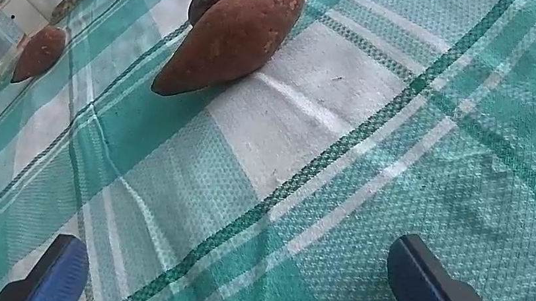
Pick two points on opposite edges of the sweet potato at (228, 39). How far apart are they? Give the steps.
Real size ~ 4.1 cm
Endpoints: (200, 17), (262, 66)
Size in pixels = sqrt((262 - 200)**2 + (66 - 17)**2) = 79 px
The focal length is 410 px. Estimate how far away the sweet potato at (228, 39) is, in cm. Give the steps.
Depth = focal length * real size / size in pixels = 410 * 4.1 / 79 = 21.3 cm
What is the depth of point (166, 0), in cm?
34.4
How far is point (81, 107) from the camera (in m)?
0.307
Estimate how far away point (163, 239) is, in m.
0.177
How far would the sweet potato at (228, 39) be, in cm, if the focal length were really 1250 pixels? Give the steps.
Depth = focal length * real size / size in pixels = 1250 * 4.1 / 79 = 64.9 cm
